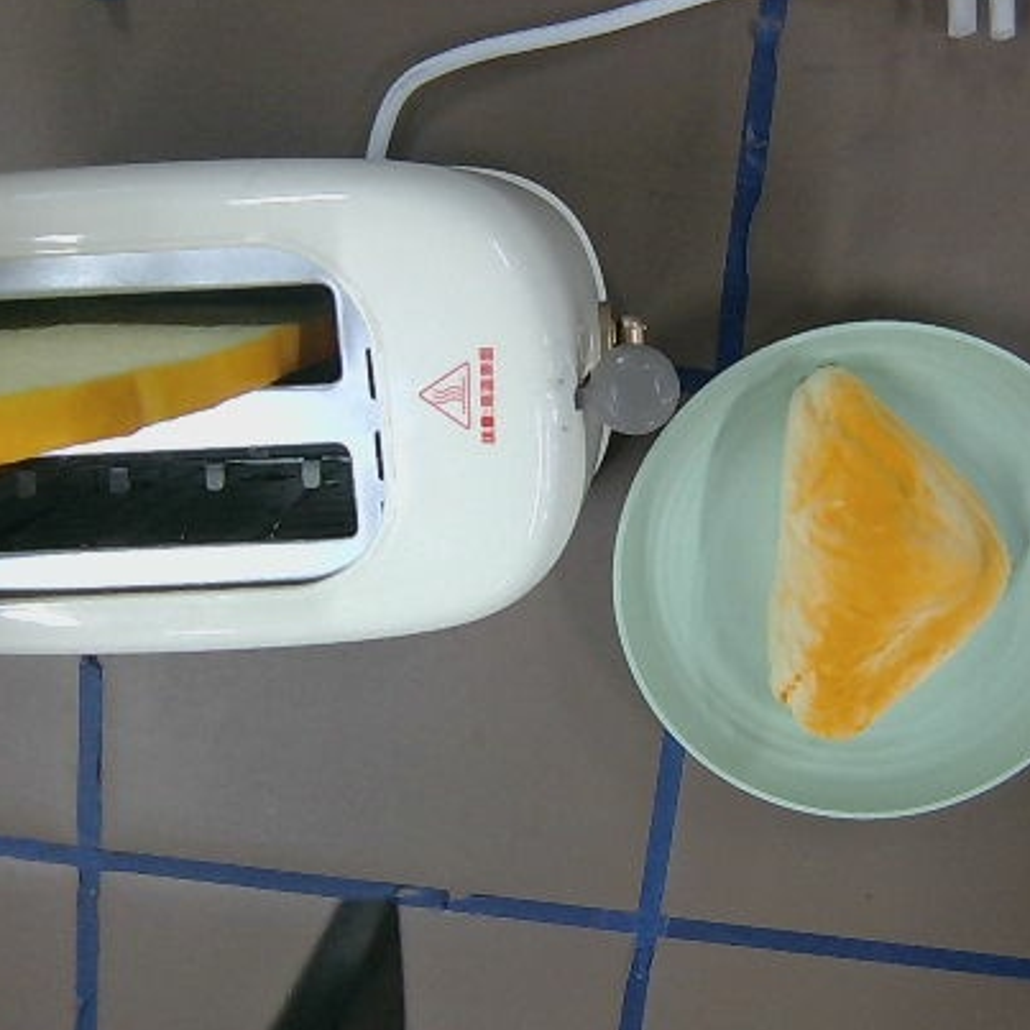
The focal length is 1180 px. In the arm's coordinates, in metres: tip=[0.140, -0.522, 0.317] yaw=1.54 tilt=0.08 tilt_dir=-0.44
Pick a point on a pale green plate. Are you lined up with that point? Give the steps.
Pale green plate: at (693, 563)
Where the gripper would land: (690, 518)
Offset right in the image ≈ 0.001 m
Offset up in the image ≈ -0.019 m
Image right, in the arm's axes = (cos(yaw), sin(yaw)) = (cos(1.54), sin(1.54)) = (0.031, 1.000)
Image up, in the arm's axes = (-sin(yaw), cos(yaw)) = (-1.000, 0.031)
Move = offset right × image right + offset up × image up = 0.001 × (0.031, 1.000) + (-0.019) × (-1.000, 0.031) = (0.019, 0.000) m
Target = tip + move = (0.140, -0.522) + (0.019, 0.000) = (0.159, -0.522) m
Distance to move = √(0.019² + 0.000²) = 0.019 m
Lined up (within 0.02 m)? 0.019 < 0.02, so yes
